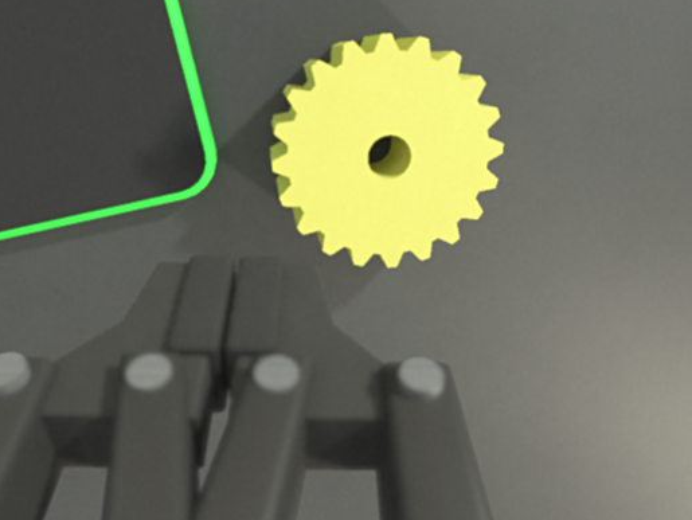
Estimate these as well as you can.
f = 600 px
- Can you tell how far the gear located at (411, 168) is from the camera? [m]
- Approximately 0.144 meters.
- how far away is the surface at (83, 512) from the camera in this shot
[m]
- 0.188 meters.
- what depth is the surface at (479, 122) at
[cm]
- About 14.3 centimeters from the camera.
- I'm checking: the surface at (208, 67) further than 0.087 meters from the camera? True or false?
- true
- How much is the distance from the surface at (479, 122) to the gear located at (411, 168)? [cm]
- 1.9 centimeters
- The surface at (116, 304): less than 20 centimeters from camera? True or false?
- true
